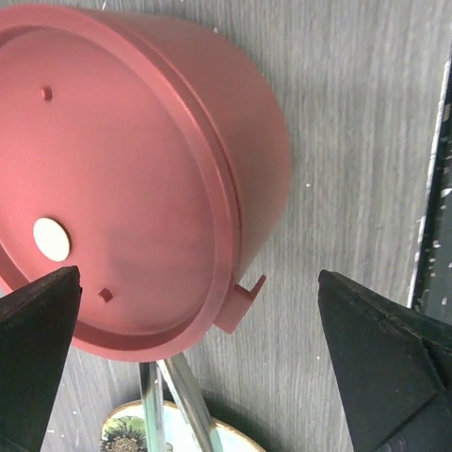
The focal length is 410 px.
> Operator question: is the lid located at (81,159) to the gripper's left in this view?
yep
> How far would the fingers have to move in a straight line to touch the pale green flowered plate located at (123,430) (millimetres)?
280 mm
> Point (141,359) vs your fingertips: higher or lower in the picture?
lower
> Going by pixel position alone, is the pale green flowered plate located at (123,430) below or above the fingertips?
below
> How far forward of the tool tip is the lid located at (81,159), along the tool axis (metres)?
0.040 m
